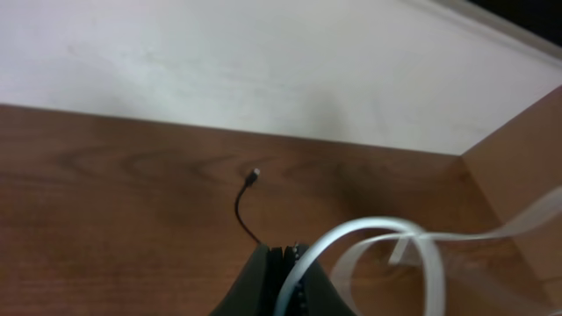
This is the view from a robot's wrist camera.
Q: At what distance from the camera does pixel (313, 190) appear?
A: 62.2 centimeters
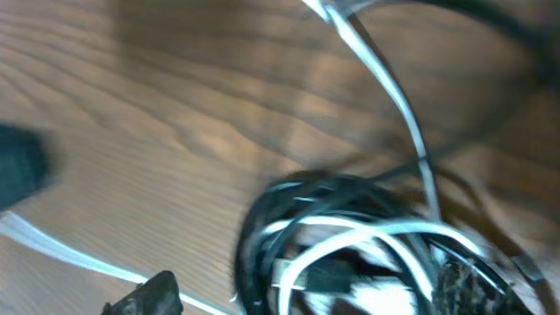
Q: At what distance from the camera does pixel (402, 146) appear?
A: 13.6 centimeters
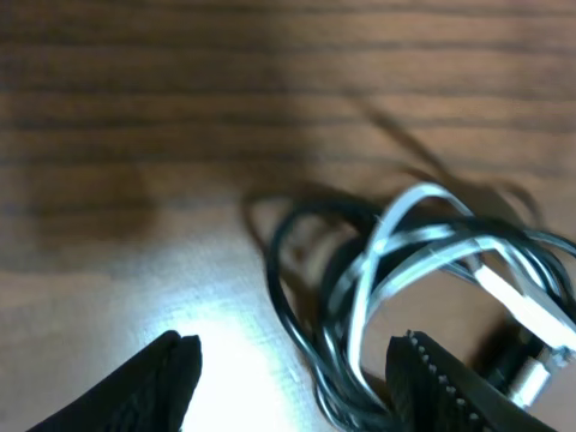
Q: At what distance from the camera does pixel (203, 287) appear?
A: 13.3 centimeters
